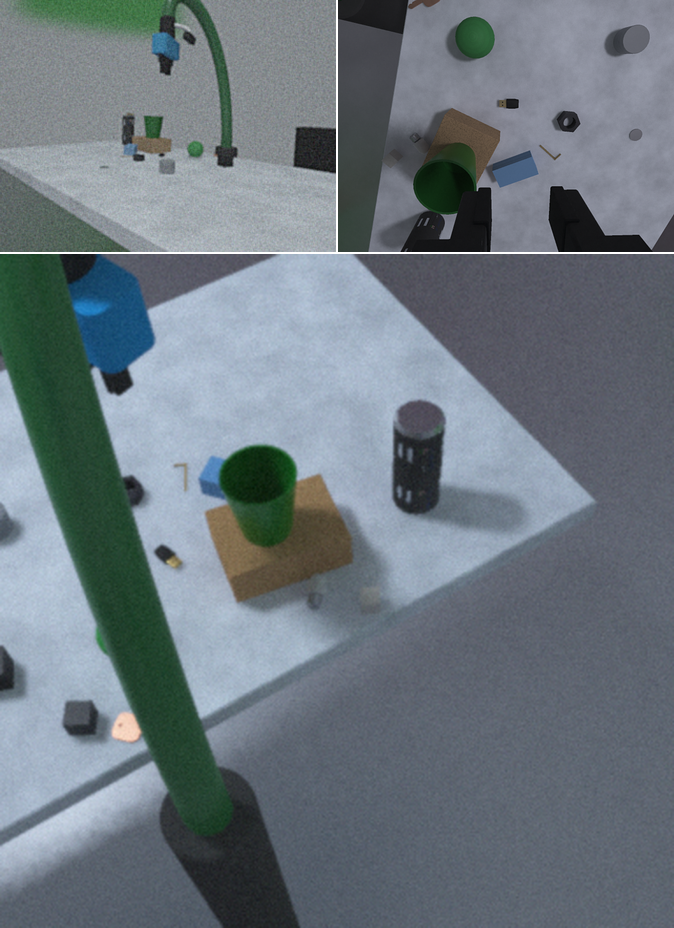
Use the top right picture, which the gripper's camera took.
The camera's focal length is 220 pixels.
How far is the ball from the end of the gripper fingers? The distance from the fingertips to the ball is 0.245 meters.
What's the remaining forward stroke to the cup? The remaining forward travel before the fingers are even with the cup is 0.204 meters.
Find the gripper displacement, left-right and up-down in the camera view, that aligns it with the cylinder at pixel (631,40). To line the gripper up with the cylinder at pixel (631,40), it should move 0.182 meters to the right and 0.102 meters up.
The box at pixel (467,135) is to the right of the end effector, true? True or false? false
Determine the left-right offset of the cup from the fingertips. The sideways correction needed to align the end effector with the cup is 0.092 meters to the left.
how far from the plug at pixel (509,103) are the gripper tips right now The Euclidean distance from the gripper fingertips to the plug at pixel (509,103) is 0.266 meters.
